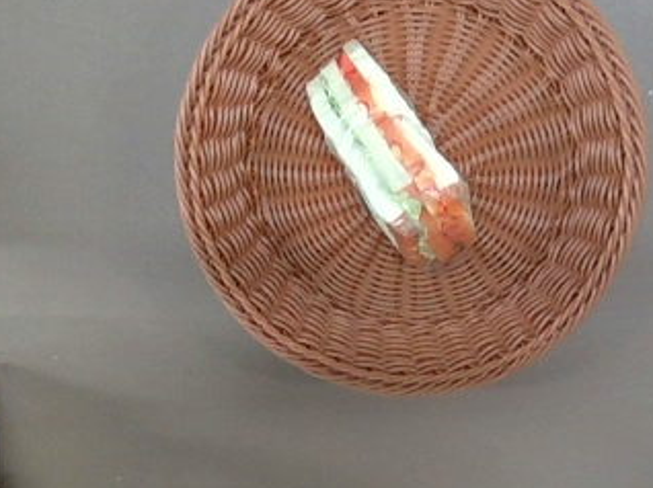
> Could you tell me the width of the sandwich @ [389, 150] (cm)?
5
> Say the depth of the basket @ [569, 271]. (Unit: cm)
53
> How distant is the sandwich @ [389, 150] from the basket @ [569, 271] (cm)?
16
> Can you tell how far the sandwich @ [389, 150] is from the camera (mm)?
441
